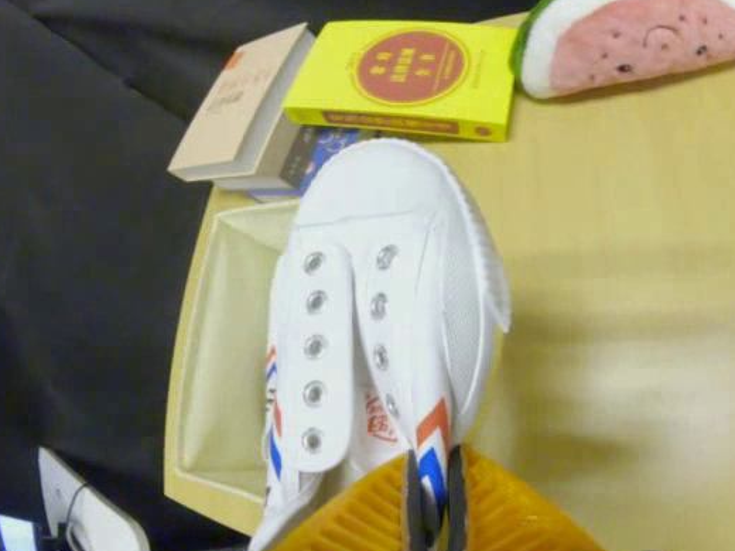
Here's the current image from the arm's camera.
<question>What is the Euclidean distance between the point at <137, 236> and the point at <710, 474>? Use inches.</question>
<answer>Roughly 42.6 inches</answer>
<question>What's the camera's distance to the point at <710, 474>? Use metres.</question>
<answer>Roughly 0.248 metres</answer>
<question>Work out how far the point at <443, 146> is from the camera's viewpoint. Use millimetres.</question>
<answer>Roughly 507 millimetres</answer>
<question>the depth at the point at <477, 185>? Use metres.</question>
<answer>Roughly 0.464 metres</answer>
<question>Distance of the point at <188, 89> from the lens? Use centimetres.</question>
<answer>Roughly 84.7 centimetres</answer>
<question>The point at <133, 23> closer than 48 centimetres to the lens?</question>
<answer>No</answer>
